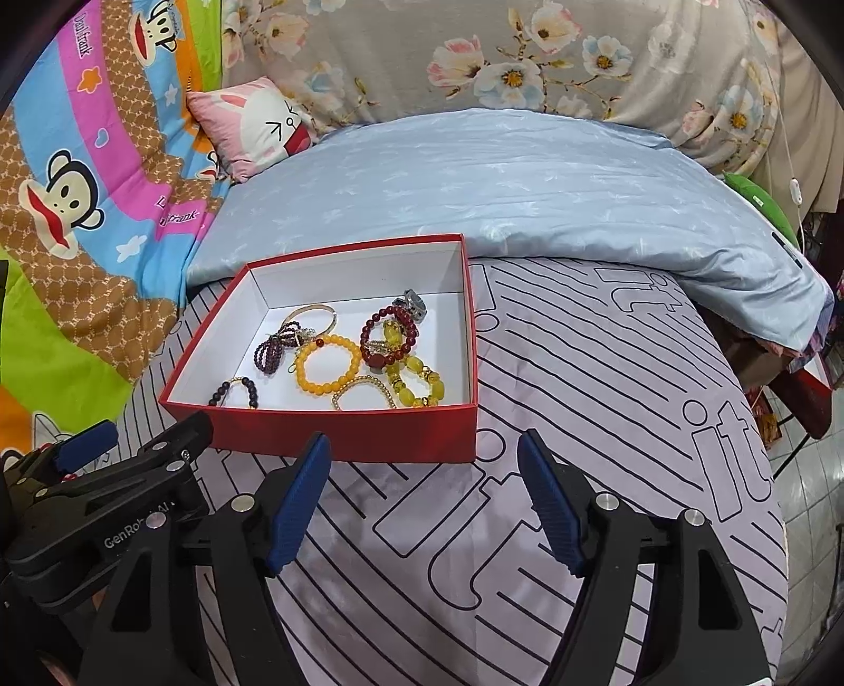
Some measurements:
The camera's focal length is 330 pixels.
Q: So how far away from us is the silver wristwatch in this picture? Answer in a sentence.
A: The silver wristwatch sits about 29.3 centimeters away.
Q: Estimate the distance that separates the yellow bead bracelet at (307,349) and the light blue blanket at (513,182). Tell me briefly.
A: ~38.4 centimeters
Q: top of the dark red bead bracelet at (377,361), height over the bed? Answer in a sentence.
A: It reaches 1.9 centimeters.
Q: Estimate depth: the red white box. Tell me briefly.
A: Estimated at 16.9 centimeters.
